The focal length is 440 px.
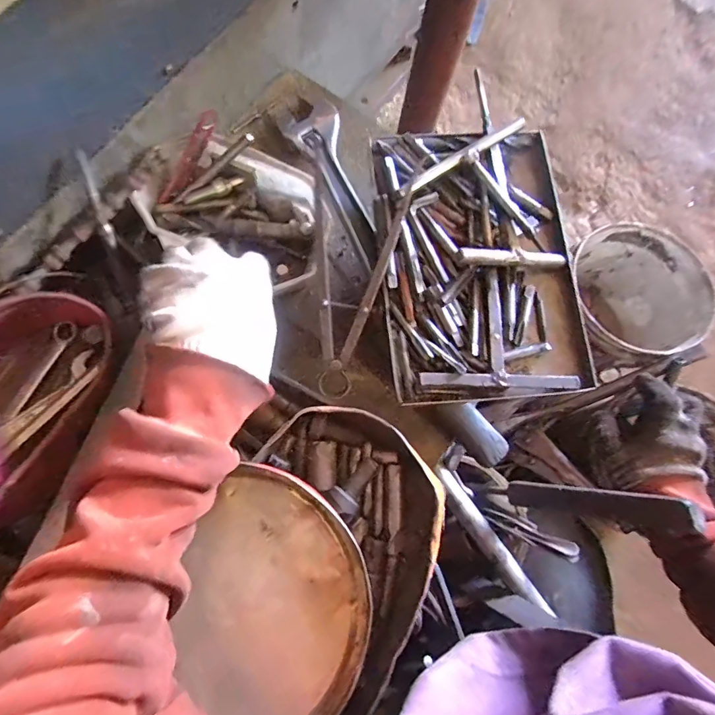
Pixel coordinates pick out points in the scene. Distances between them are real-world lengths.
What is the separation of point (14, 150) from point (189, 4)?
179mm

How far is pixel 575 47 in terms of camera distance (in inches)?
33.29

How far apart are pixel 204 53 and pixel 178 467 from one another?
0.355 meters

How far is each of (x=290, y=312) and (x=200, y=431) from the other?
6.87 inches

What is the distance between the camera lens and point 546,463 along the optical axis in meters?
0.608

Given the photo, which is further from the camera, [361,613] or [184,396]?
[361,613]

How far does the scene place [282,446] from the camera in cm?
35.8

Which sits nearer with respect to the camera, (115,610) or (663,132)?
(115,610)

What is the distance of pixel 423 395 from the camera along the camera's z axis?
1.204ft

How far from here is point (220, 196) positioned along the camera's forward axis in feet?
1.356

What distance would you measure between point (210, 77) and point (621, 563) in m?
0.794

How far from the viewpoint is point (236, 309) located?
0.315 metres

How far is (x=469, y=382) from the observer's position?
35.4 cm

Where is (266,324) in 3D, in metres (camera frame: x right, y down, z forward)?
(-0.070, -0.026, 0.329)

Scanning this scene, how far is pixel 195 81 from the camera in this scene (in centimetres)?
37.3

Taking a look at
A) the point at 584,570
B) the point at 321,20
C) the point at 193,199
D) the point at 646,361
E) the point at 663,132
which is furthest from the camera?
the point at 663,132

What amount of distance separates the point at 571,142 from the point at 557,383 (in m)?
0.673

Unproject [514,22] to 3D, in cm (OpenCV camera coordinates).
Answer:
(32.1, -68.8, 86.0)

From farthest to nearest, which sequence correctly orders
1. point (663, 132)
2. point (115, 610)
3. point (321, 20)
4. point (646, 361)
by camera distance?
point (663, 132)
point (646, 361)
point (321, 20)
point (115, 610)

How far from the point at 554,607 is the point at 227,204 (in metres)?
0.542

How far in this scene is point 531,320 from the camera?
38.2 centimetres

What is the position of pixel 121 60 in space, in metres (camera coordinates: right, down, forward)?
(-0.179, -0.225, 0.307)

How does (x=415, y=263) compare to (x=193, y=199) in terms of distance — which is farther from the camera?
(x=193, y=199)
